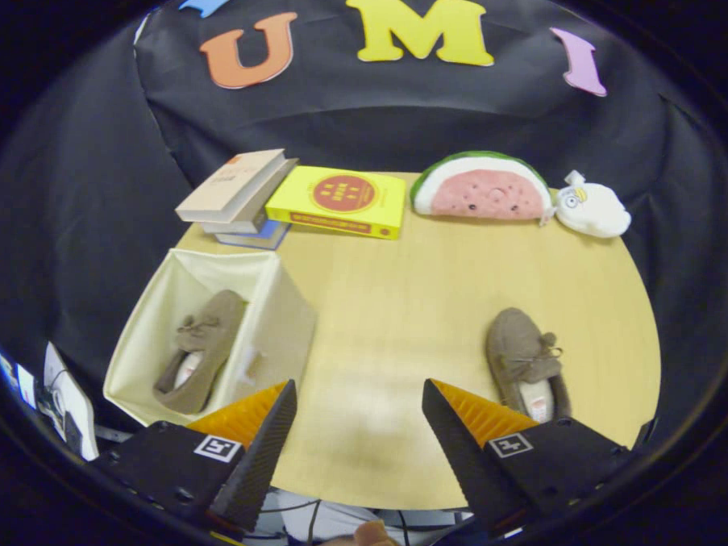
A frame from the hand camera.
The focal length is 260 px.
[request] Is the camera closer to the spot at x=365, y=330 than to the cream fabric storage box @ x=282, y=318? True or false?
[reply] false
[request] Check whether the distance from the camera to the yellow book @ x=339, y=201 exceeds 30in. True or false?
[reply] false
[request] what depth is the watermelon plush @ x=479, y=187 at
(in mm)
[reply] about 431mm
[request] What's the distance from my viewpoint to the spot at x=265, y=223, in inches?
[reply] about 20.0in
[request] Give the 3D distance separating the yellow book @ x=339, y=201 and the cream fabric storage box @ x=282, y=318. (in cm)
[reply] about 31.0cm
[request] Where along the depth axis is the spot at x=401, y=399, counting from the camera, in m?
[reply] about 0.296m
